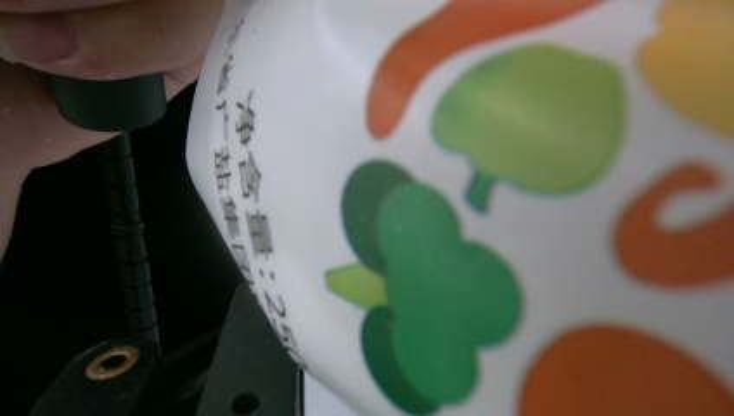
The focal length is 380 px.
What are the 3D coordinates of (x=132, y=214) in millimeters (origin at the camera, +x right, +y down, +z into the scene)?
(-107, 3, 171)

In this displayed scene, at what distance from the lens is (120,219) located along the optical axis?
0.170 metres

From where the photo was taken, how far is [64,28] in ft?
0.308

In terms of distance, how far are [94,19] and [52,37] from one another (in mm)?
11

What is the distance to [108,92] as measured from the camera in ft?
0.369

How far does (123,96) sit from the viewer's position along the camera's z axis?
114 millimetres

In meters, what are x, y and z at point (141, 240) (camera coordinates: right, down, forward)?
(-0.105, 0.015, 0.175)

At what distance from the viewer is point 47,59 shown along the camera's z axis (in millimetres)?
97

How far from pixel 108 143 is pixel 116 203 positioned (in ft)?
0.088

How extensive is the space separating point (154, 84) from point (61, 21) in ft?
0.090

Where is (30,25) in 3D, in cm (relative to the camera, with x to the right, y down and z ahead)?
(-8.2, -4.5, 9.2)

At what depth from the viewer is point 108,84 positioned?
0.364 feet

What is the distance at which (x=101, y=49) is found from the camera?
98 mm

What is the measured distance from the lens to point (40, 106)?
118 mm

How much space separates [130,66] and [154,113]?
0.064 ft

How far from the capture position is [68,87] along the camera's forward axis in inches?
4.43
